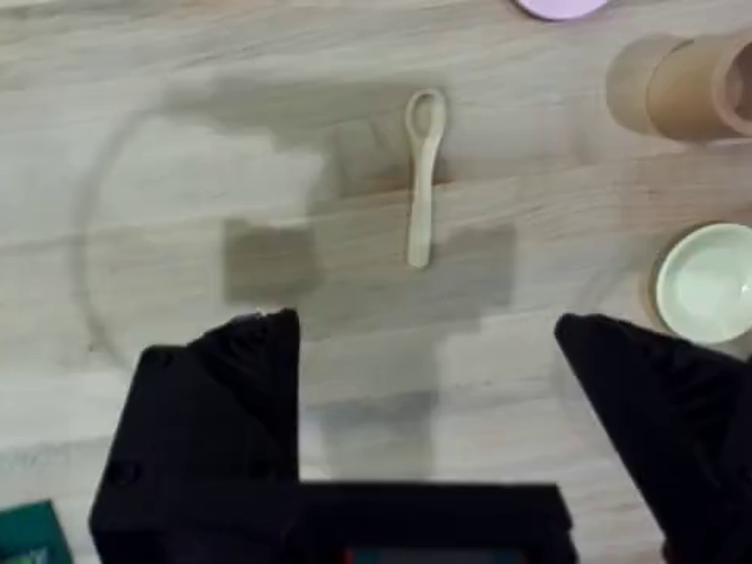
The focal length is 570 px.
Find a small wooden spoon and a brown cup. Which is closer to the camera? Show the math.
Small wooden spoon: pixel (422, 173), depth ≈ 36.2 cm
Brown cup: pixel (712, 86), depth ≈ 30.2 cm
Depths: 30.2 < 36.2
Closer: brown cup
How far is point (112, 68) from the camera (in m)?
0.35
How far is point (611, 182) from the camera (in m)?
0.37
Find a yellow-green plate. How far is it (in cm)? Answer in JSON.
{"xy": [716, 282], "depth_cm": 37.8}
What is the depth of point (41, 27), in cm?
34.1
